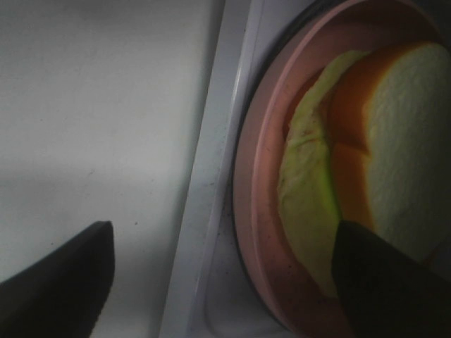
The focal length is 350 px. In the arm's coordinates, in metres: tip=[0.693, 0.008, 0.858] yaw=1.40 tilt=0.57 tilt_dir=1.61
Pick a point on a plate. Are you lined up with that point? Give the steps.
Plate: at (254, 197)
Where the gripper would land: (119, 166)
Offset right in the image ≈ 0.032 m
Offset up in the image ≈ 0.002 m
Image right, in the arm's axes = (cos(yaw), sin(yaw)) = (cos(1.40), sin(1.40)) = (0.170, 0.985)
Image up, in the arm's axes = (-sin(yaw), cos(yaw)) = (-0.985, 0.170)
Move = offset right * image right + offset up * image up = 0.032 * (0.170, 0.985) + 0.002 * (-0.985, 0.170) = (0.003, 0.032) m
Goal = tip + move = (0.693, 0.008) + (0.003, 0.032) = (0.696, 0.040) m
Distance to move = sqrt(0.003^2 + 0.032^2) = 0.032 m
Lined up (within 0.02 m)? 0.032 >= 0.02, so no
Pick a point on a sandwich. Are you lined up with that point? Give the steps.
Sandwich: at (394, 154)
Where the gripper would land: (119, 166)
Offset right in the image ≈ 0.122 m
Offset up in the image ≈ 0.013 m
Image right, in the arm's axes = (cos(yaw), sin(yaw)) = (cos(1.40), sin(1.40)) = (0.170, 0.985)
Image up, in the arm's axes = (-sin(yaw), cos(yaw)) = (-0.985, 0.170)
Move = offset right * image right + offset up * image up = 0.122 * (0.170, 0.985) + 0.013 * (-0.985, 0.170) = (0.008, 0.122) m
Goal = tip + move = (0.693, 0.008) + (0.008, 0.122) = (0.701, 0.130) m
Distance to move = sqrt(0.008^2 + 0.122^2) = 0.122 m
Lined up (within 0.02 m)? 0.122 >= 0.02, so no
